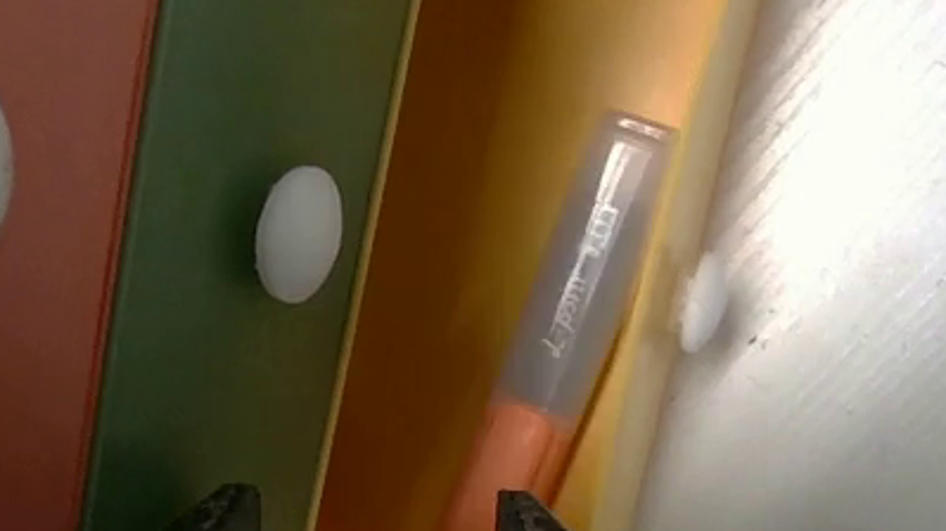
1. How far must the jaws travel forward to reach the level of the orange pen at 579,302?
3.1in
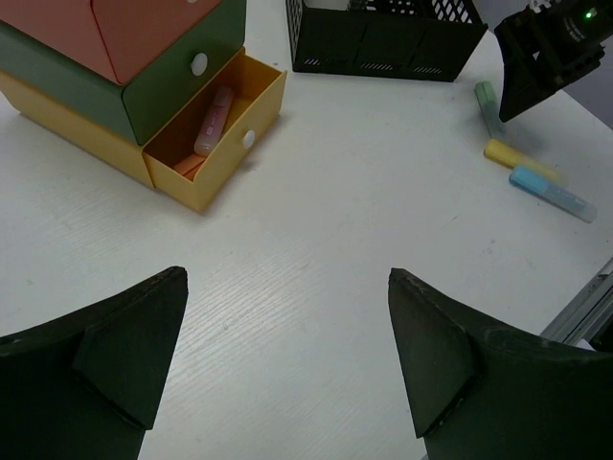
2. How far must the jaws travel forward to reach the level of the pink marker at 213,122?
11.5in
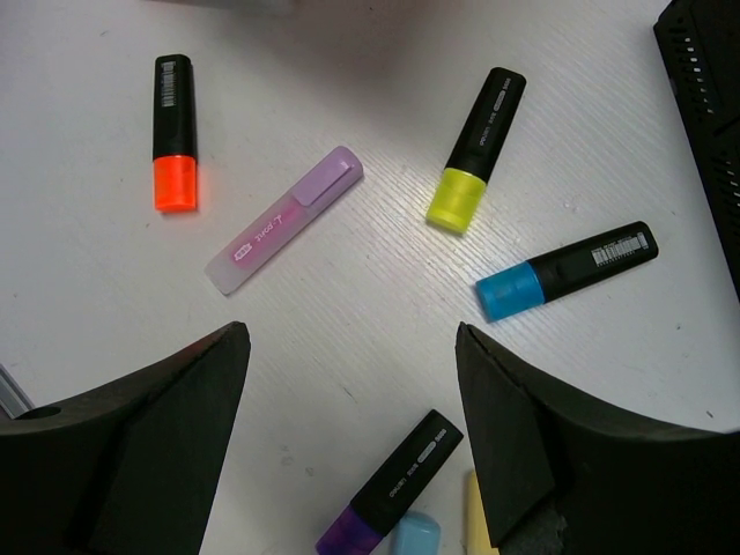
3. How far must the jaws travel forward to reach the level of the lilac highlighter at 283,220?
4.9in
